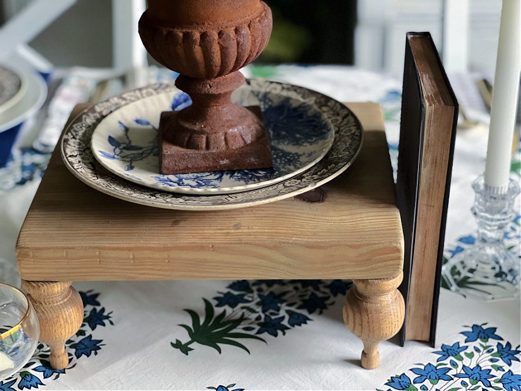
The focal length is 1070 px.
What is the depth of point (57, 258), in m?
0.838
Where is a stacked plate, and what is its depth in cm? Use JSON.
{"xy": [135, 161], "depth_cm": 92.0}
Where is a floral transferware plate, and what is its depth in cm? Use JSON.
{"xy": [235, 200], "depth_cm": 84.8}
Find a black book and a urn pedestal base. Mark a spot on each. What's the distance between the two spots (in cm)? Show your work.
Black book: at (424, 181), depth ≈ 84.9 cm
Urn pedestal base: at (212, 157), depth ≈ 90.4 cm
Offset in the image plane ≈ 17.3 cm
Depth offset = 90.4 − 84.9 = 5.5 cm
Distance = √(offset in the image plane² + depth offset²) = √(17.3² + 5.5²) = 18.2 cm
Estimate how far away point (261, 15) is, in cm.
86.5
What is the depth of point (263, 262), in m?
0.844
